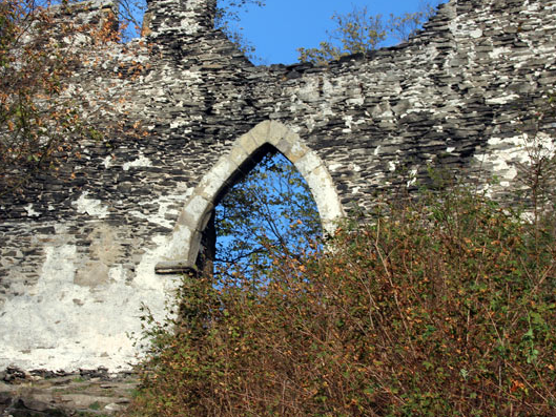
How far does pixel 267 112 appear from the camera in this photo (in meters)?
10.2

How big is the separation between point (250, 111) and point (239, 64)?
27.7 inches

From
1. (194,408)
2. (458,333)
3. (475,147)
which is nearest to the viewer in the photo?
(458,333)

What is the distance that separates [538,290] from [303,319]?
1.90 meters

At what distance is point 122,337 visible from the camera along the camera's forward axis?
400 inches

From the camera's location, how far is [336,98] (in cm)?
985

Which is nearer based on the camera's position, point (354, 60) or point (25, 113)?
point (25, 113)

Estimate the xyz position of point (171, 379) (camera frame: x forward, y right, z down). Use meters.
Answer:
(7.80, -0.95, 1.54)

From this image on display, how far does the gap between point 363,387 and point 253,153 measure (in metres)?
5.40

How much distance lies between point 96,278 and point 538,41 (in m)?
5.82

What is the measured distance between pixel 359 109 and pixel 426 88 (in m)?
0.79

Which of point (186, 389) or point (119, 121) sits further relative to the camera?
point (119, 121)

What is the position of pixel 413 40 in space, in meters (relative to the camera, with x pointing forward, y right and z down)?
(9.64, 1.55, -1.92)

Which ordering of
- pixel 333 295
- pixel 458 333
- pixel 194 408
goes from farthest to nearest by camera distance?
pixel 194 408
pixel 333 295
pixel 458 333

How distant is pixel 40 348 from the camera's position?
10393 mm

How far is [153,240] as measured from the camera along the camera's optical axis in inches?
409

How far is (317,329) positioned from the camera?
6.06m

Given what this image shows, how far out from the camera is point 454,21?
954 cm

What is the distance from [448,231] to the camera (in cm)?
589

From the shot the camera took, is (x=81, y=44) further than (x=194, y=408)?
Yes

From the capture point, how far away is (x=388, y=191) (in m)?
9.17

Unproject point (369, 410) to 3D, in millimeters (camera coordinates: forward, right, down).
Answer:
(4851, 518, 1139)

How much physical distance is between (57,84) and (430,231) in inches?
177
